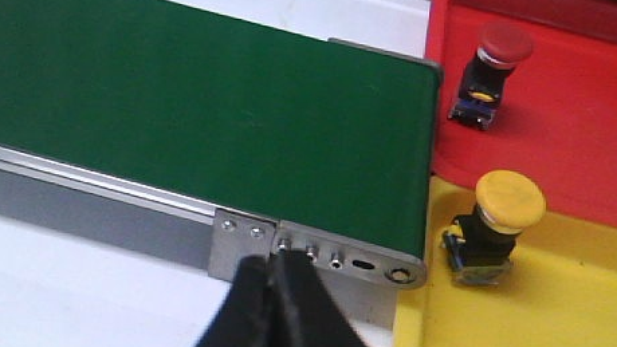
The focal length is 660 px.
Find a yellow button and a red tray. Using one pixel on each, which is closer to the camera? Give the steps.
Yellow button: pixel (510, 200), depth ≈ 36.1 cm
Red tray: pixel (600, 121), depth ≈ 51.9 cm
Comparison: 36.1 < 51.9
Answer: yellow button
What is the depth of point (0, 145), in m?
0.355
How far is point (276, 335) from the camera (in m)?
0.090
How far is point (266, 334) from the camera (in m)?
0.087
